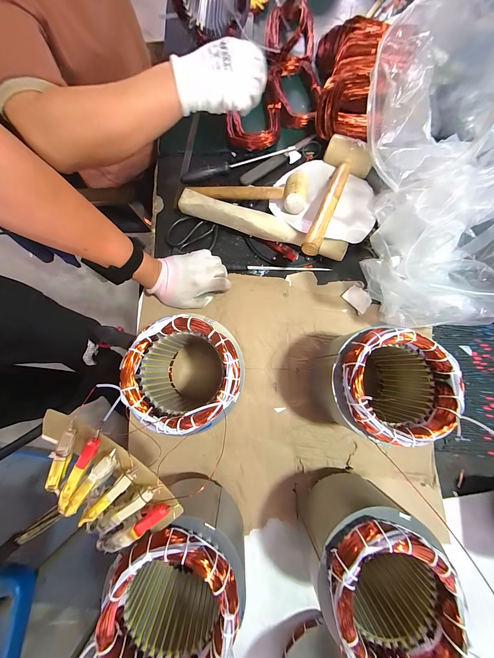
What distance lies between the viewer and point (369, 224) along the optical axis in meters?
0.47

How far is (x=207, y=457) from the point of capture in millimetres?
413

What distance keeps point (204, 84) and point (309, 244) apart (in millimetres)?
322

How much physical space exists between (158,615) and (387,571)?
0.31 metres

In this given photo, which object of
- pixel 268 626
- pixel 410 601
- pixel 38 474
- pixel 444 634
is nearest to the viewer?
pixel 444 634

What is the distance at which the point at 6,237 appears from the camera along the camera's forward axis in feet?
4.17

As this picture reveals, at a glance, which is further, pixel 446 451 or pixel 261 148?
pixel 261 148

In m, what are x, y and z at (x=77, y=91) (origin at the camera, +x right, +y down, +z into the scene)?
(-0.265, -0.371, 0.367)

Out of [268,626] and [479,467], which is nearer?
[268,626]

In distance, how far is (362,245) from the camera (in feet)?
1.60

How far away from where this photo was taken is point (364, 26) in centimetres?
52.7

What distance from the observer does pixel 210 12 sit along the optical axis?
54.9cm

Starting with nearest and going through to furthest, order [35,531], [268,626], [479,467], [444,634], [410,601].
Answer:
[444,634]
[410,601]
[268,626]
[479,467]
[35,531]

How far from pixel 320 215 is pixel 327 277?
12.4cm

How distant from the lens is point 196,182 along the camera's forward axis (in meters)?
0.52

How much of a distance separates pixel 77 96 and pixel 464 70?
2.537 feet

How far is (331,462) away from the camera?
413 millimetres

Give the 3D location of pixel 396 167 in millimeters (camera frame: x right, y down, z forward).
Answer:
(235, -254, 369)

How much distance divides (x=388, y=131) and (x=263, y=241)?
25.4cm

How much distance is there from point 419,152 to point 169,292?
0.45m

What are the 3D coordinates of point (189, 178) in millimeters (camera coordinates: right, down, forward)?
(-125, -325, 506)

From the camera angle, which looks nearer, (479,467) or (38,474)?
(479,467)

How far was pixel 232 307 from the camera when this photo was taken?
46.5cm
